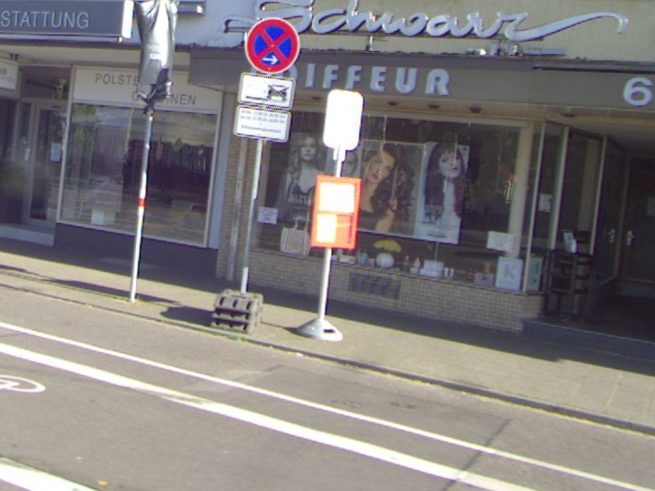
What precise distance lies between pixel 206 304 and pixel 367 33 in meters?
4.27

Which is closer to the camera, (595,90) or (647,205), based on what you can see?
(595,90)

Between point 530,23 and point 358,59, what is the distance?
234cm

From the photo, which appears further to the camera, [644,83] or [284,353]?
[644,83]

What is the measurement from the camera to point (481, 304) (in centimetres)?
1221

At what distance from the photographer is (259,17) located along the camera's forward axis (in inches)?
452

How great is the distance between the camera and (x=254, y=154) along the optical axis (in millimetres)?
13216

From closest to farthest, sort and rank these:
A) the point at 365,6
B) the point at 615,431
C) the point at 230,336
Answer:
the point at 615,431, the point at 230,336, the point at 365,6

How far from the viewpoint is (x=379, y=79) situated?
1102 centimetres

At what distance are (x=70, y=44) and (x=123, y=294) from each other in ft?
12.7

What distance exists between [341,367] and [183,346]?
5.00 feet

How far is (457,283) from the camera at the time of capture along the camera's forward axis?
12.3 meters

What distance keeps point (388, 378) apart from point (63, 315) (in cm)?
334

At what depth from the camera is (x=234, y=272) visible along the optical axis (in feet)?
43.5

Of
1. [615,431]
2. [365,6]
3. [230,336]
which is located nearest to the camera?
[615,431]

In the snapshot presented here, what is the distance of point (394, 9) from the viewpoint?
12490mm

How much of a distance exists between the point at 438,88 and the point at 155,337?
437 cm

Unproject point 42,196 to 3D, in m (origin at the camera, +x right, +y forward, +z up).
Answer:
(-5.94, 18.21, 0.97)

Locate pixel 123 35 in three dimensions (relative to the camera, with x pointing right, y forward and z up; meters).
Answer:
(-2.86, 12.35, 2.86)

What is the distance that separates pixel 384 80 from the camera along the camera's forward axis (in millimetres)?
11003

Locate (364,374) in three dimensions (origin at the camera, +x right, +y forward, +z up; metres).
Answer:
(0.30, 8.82, -1.16)

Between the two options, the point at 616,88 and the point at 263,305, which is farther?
the point at 263,305

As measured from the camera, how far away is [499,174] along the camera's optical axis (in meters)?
16.8
